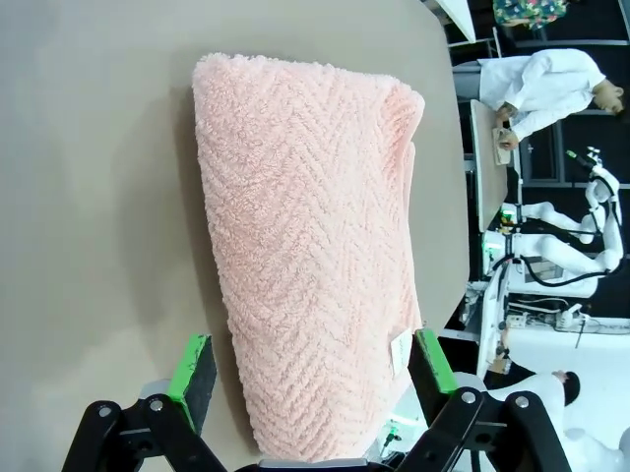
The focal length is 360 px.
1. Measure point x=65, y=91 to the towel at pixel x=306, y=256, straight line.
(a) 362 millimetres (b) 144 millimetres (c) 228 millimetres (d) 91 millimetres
b
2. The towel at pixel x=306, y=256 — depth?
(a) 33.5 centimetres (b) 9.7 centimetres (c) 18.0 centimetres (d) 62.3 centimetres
c
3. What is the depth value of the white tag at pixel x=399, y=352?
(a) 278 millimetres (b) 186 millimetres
a
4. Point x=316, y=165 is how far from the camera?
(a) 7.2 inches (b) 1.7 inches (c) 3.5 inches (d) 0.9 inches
a
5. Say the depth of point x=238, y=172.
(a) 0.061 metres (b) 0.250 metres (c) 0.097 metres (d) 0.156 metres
d
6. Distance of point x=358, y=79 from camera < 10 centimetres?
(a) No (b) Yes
a
